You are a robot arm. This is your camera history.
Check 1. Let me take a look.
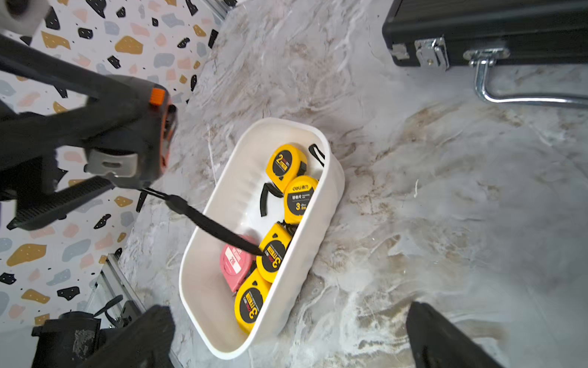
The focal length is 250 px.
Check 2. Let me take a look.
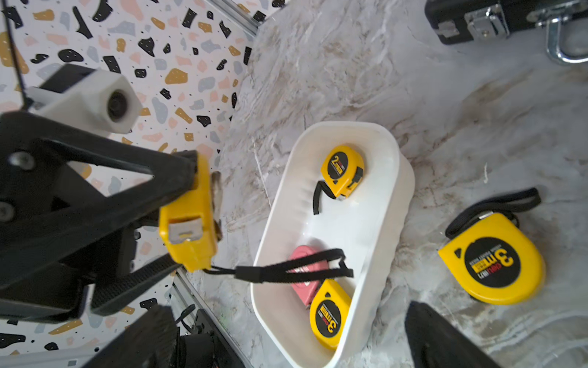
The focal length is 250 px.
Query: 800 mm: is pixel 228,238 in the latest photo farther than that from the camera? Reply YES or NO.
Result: NO
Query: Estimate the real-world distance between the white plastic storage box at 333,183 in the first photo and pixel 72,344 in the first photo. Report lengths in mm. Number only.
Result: 422
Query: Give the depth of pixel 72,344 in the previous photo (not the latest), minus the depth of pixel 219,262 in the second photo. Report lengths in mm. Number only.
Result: -201
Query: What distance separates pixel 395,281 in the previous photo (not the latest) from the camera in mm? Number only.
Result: 242
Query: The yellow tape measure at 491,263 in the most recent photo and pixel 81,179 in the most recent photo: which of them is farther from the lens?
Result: yellow tape measure at 491,263 in the most recent photo
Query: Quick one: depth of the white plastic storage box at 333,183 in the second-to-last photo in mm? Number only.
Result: 269
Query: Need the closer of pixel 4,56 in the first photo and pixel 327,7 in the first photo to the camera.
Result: pixel 4,56 in the first photo
